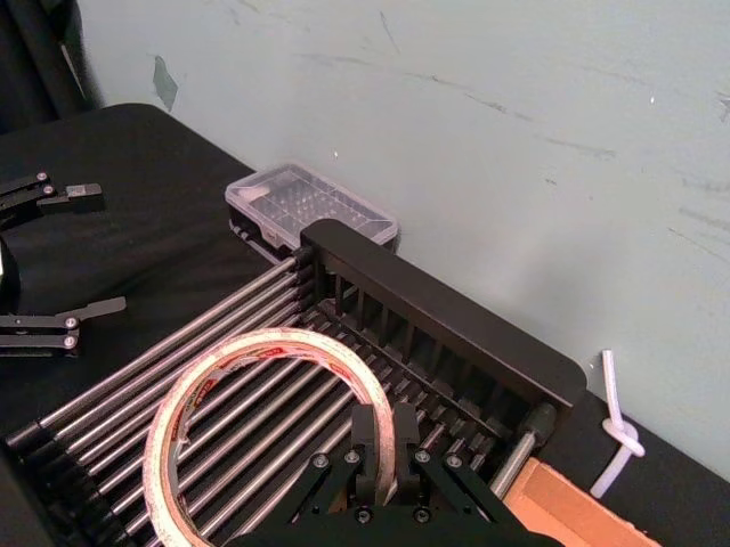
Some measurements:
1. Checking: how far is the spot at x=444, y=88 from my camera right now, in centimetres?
32.5
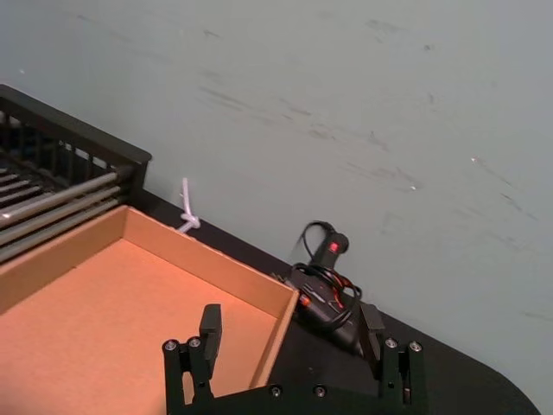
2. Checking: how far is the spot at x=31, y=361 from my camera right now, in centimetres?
23.2
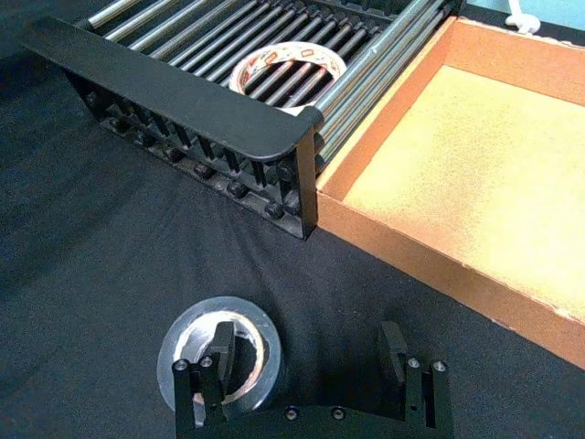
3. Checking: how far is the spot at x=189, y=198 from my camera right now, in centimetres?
25.4
